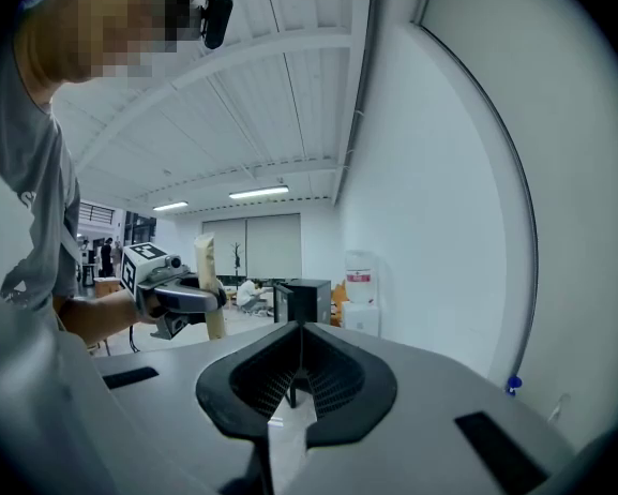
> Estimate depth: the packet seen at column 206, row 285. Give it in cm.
20.5 cm from the camera.
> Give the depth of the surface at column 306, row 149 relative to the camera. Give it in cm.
Approximately 220.0 cm.
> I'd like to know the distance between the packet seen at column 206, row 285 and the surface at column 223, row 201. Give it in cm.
About 451.8 cm, straight-line.
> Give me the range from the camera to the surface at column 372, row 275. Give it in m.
Maybe 1.284 m.
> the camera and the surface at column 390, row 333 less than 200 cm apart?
Yes.
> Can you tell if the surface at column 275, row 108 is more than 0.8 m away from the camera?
Yes.
